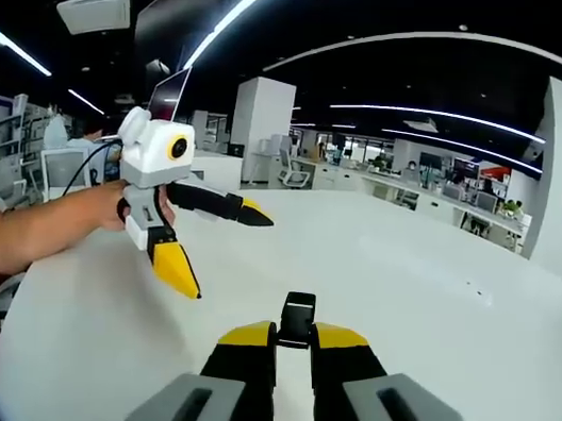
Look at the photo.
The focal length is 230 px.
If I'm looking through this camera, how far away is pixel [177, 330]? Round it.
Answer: 16cm
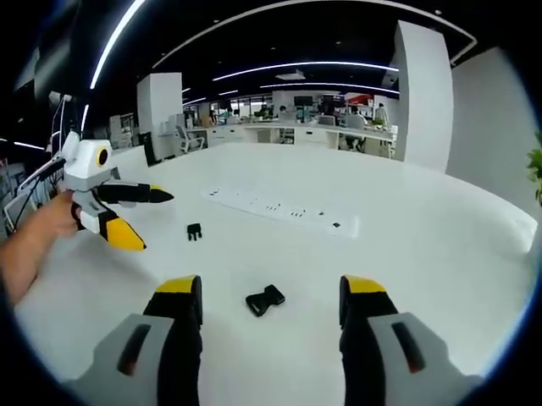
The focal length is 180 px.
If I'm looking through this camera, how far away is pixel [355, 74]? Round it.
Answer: 354cm
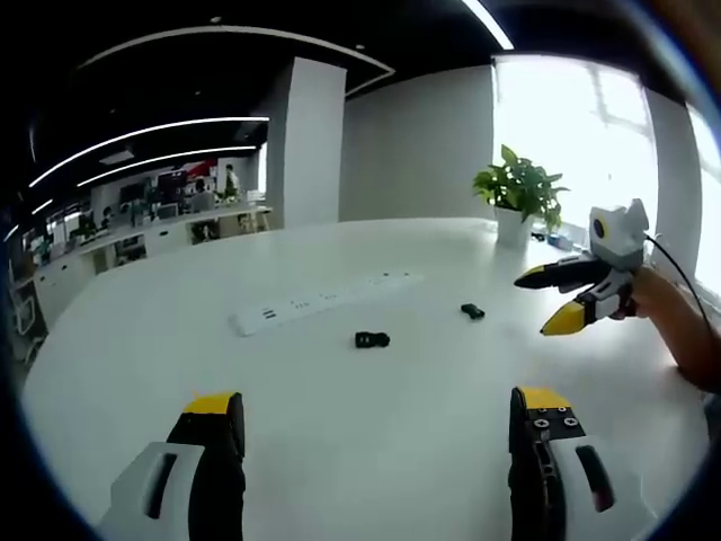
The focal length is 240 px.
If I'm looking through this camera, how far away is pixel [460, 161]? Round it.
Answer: 203cm
